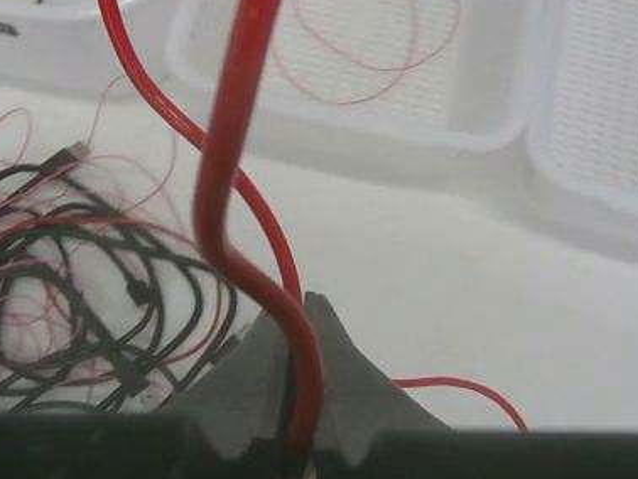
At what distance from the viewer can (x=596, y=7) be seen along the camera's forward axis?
0.626 m

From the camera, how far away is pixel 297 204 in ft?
1.785

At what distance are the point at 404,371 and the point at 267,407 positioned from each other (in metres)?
0.430

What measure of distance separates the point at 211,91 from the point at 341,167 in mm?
142

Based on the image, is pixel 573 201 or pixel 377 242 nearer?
pixel 573 201

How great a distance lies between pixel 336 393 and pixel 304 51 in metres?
0.540

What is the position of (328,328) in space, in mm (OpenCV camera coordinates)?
(2, 16, 121)

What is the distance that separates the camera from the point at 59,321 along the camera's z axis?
49.9cm

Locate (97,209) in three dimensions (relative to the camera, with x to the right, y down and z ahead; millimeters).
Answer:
(-179, -24, 524)

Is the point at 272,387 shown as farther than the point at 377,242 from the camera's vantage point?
No

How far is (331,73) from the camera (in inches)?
23.02

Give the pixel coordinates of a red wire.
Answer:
[255,39]

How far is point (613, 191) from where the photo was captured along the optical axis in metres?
0.450

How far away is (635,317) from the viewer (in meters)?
0.526

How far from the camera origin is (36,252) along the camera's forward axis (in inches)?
20.34

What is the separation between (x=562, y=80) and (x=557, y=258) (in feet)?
0.560

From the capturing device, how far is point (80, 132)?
556 millimetres

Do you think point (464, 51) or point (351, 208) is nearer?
point (351, 208)
